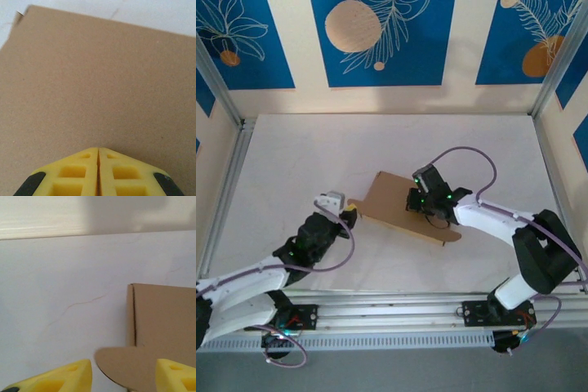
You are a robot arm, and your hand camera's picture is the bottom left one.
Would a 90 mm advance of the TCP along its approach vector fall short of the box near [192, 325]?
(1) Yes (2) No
1
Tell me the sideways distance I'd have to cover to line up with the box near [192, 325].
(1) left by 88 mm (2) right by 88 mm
2
